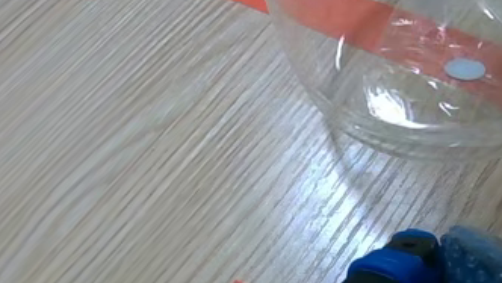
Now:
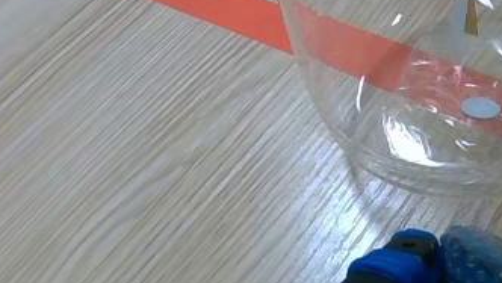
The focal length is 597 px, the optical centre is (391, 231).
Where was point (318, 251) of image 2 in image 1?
[296, 218]
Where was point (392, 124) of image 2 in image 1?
[373, 87]
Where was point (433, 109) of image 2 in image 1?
[415, 71]
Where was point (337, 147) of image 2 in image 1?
[316, 110]
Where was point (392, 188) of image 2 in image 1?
[373, 152]
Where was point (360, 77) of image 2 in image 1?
[339, 38]
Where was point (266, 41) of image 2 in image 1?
[243, 1]
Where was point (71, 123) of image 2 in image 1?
[39, 86]
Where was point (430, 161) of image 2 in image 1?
[412, 123]
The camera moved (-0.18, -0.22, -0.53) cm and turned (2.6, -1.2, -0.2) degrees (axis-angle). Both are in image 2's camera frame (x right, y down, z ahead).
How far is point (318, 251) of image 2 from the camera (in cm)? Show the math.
Match in image 1: (296, 218)
Lens distortion: small
Corrected for the turn = (296, 218) rotated by (-2.6, 1.2, 0.2) degrees = (309, 245)
Shift in x = 309 − 318 = -9 px, too small to triangulate
Estimated depth ≈ 17.0 cm
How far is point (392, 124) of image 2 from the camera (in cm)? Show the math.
Match in image 1: (373, 87)
Lens distortion: small
Corrected for the turn = (373, 87) rotated by (-2.6, 1.2, 0.2) degrees = (386, 115)
Shift in y = 115 − 124 = -9 px, too small to triangulate
Estimated depth ≈ 18.9 cm
